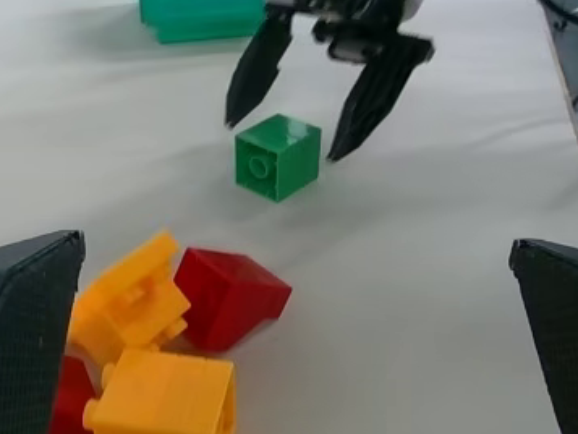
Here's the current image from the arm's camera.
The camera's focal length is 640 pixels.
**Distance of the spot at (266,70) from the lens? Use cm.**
Maybe 37.0 centimetres.

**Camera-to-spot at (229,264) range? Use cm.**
It's 23.7 centimetres away.

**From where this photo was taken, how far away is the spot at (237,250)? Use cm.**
The spot at (237,250) sits about 28.8 centimetres away.

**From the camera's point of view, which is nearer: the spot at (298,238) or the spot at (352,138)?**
The spot at (298,238), it seems.

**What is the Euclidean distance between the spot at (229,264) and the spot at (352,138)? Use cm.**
About 13.3 centimetres, straight-line.

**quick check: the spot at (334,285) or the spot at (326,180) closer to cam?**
The spot at (334,285), I think.

